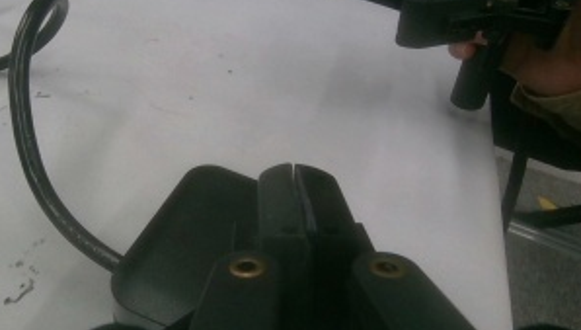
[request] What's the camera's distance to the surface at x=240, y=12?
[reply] Roughly 0.381 m.
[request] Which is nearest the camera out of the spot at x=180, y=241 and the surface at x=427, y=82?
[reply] The spot at x=180, y=241.
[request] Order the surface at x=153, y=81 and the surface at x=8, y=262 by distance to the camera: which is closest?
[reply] The surface at x=8, y=262.
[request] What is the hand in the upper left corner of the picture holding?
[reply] The hand is in the upper right rather than the upper left, and it is holding a black device with a cylindrical grip.
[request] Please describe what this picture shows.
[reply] The picture shows the dark jaws of a gripper above a table, with a rounded black object and a thick cable on the left and part of a person's hand near the far edge.
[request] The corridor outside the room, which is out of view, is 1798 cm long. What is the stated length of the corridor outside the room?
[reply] The stated length of the corridor is 1798 cm.
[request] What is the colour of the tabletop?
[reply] The tabletop is white.
